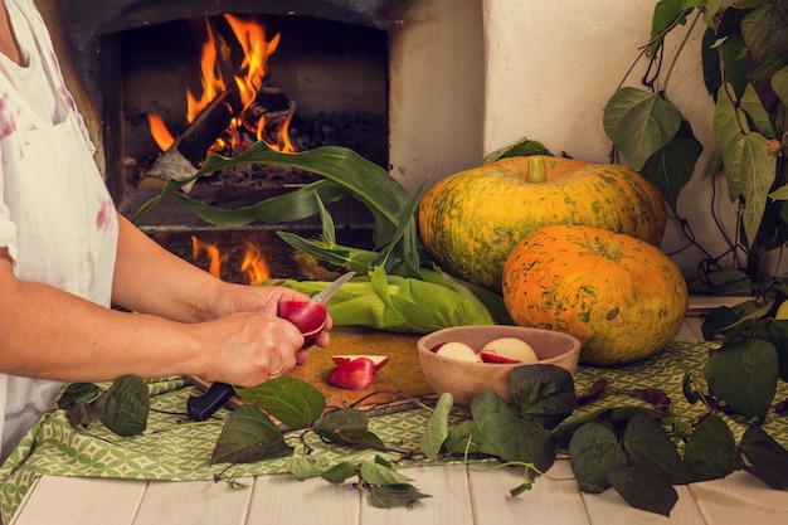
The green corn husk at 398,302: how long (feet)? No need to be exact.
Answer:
about 1 ft
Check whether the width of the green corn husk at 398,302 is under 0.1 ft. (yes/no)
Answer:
no
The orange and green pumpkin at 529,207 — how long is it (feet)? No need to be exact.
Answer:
about 1 ft
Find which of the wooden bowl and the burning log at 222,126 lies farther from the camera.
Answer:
the burning log
